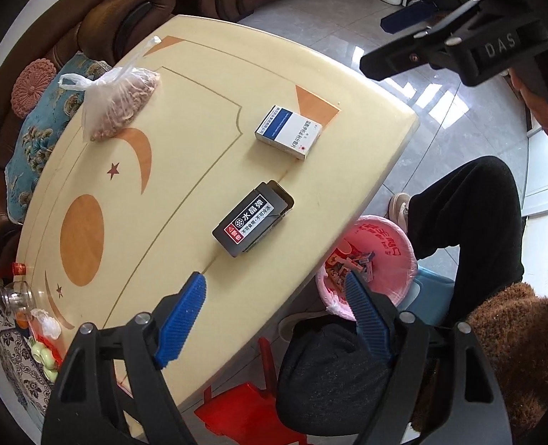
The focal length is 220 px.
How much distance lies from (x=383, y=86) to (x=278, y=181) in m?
0.952

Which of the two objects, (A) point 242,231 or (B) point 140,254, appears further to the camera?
(B) point 140,254

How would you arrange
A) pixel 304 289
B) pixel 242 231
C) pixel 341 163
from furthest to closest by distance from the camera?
pixel 304 289
pixel 341 163
pixel 242 231

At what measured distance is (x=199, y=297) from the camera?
0.351 feet

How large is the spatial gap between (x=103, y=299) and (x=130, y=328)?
1.294ft

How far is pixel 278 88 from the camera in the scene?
343mm

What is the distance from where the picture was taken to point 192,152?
338 millimetres

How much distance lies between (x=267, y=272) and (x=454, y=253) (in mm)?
890

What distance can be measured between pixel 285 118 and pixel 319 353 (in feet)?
1.416

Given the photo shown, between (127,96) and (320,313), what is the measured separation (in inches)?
33.02

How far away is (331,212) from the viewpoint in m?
0.309

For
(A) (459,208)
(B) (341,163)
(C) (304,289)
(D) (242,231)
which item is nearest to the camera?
(D) (242,231)

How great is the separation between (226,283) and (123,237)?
21.3 centimetres

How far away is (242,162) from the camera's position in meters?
0.328

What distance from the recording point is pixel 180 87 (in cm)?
36.3

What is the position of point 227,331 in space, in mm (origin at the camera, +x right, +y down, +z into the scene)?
(-70, 165, 297)

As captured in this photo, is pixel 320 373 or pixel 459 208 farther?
pixel 459 208

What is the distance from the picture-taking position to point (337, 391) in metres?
0.272

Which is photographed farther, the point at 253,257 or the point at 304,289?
the point at 304,289

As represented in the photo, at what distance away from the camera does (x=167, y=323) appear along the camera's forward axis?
0.076 meters

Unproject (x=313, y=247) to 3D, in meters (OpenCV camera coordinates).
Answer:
(0.055, 0.035, 0.304)

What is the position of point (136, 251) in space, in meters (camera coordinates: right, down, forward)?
(-0.238, 0.052, 0.324)

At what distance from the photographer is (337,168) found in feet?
1.037
